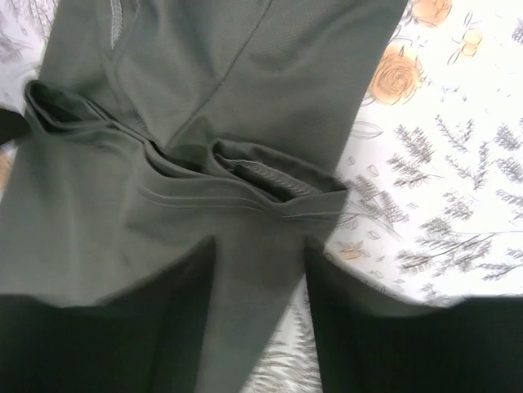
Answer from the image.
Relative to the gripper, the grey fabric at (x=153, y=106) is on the left.
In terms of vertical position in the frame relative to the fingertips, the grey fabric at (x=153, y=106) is further up.
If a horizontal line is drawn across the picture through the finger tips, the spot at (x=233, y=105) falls above it.
